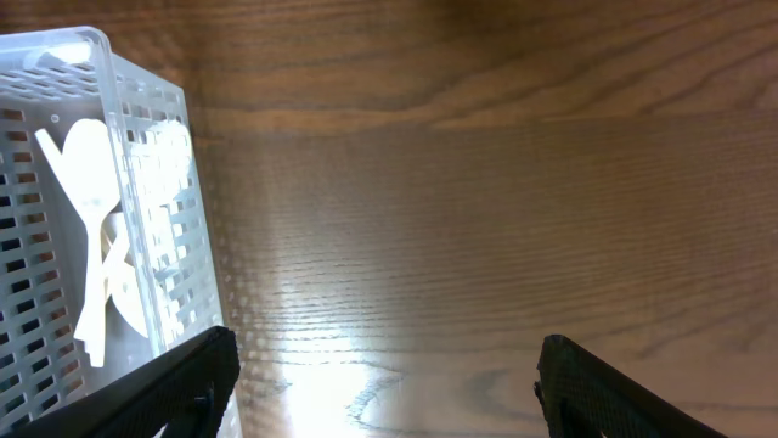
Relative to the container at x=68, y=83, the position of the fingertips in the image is lower.
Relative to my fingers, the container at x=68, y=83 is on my left.
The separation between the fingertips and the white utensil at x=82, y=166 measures 26cm.
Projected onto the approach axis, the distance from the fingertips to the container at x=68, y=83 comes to 16cm.
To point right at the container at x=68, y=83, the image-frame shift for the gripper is up.
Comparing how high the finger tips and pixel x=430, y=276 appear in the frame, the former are lower.
